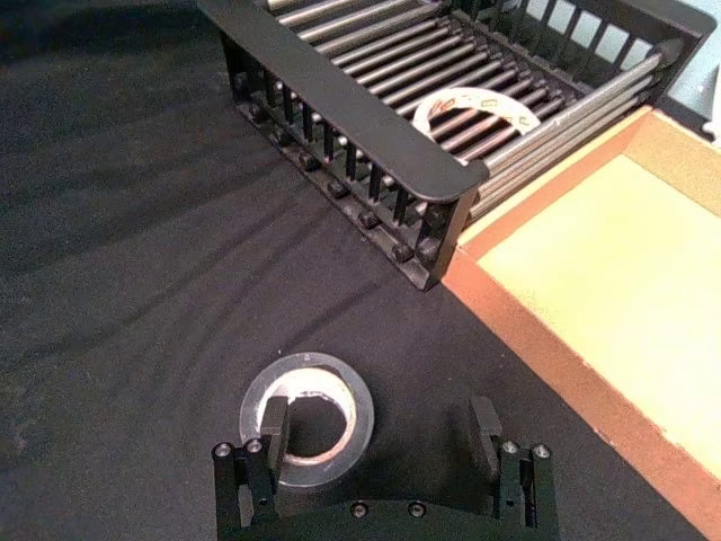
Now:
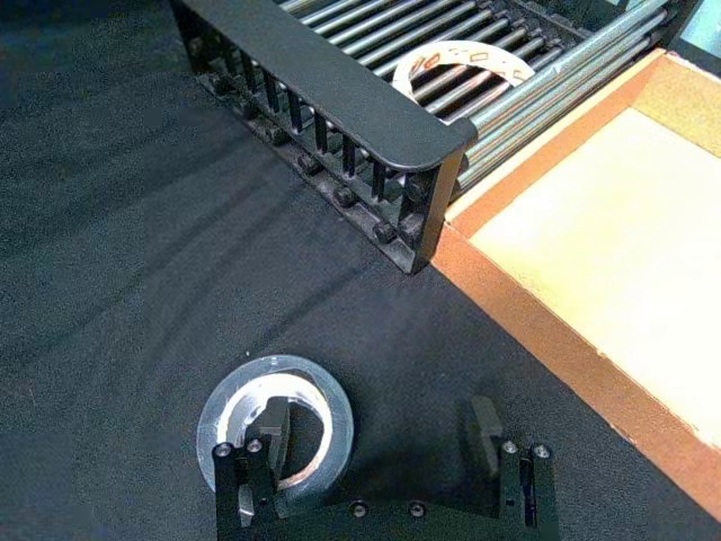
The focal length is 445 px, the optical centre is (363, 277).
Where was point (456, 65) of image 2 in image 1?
[469, 109]
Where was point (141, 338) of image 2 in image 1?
[186, 333]
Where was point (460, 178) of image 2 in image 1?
[472, 209]
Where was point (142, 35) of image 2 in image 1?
[188, 65]
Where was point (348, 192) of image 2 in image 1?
[372, 215]
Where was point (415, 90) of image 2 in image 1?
[432, 129]
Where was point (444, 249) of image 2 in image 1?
[455, 270]
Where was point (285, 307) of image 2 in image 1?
[313, 313]
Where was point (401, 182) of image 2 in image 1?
[419, 209]
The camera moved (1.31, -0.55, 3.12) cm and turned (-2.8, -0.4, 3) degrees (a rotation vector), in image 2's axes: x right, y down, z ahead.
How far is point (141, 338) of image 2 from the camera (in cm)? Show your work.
In image 1: (186, 333)
Lens distortion: small
Without the rotation = (186, 333) rotated by (2.8, 0.4, -3) degrees = (193, 320)
Shift in x = 193 − 141 = 52 px
Pixels from centre = 193 − 363 = -170 px
Depth = (focal length × move right − pixels from centre × move ahead) ÷ shift = (445 × 1.31 − (-170) × 3.12) ÷ 52 = (582.95 − (-530.4)) ÷ 52 = 1113.35 ÷ 52 = 21.4 cm
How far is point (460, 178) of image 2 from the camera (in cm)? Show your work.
In image 1: (472, 209)
Lens distortion: small
Without the rotation = (472, 209) rotated by (2.8, 0.4, -3) degrees = (472, 181)
Shift in x = 472 − 460 = 12 px
Pixels from centre = 472 − 363 = 109 px
Depth = (focal length × move right − pixels from centre × move ahead) ÷ shift = (445 × 1.31 − 109 × 3.12) ÷ 12 = (582.95 − 340.08) ÷ 12 = 242.87 ÷ 12 = 20.2 cm
